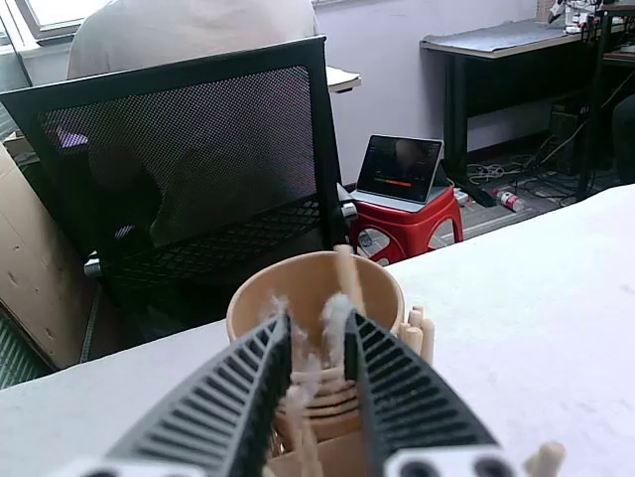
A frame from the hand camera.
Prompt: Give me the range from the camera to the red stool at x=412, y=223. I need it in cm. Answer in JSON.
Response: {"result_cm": 120.4}

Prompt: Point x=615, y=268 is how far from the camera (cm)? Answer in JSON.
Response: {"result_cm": 41.9}

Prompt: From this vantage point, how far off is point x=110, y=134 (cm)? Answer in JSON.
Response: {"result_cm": 64.6}

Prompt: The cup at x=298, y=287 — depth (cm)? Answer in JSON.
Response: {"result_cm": 22.6}

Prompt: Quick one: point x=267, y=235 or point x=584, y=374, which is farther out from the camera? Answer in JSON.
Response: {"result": "point x=267, y=235"}

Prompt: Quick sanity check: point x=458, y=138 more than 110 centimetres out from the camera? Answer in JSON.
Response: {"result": true}

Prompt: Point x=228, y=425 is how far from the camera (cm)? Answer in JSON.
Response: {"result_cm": 9.2}

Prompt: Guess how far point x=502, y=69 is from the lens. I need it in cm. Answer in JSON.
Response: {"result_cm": 204.7}

